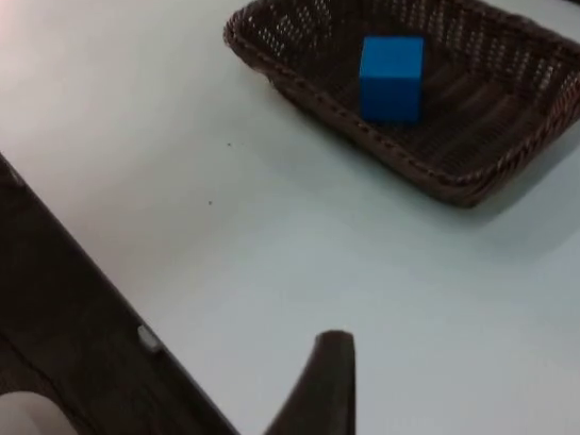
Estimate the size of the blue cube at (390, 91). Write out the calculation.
Actual span ≈ 7.0 cm
Edges: (390, 122), (392, 37)
Span in the image = sqrt((392 - 390)^2 + (122 - 37)^2) = 85 px
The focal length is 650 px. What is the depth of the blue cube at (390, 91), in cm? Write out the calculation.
Depth = focal length * actual span / span in the image = 650 * 7.0 / 85 = 53.5 cm
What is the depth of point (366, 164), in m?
0.54
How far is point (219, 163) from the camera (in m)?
0.55
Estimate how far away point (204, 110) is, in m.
0.59
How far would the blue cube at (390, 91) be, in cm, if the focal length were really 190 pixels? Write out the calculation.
Depth = focal length * actual span / span in the image = 190 * 7.0 / 85 = 15.6 cm
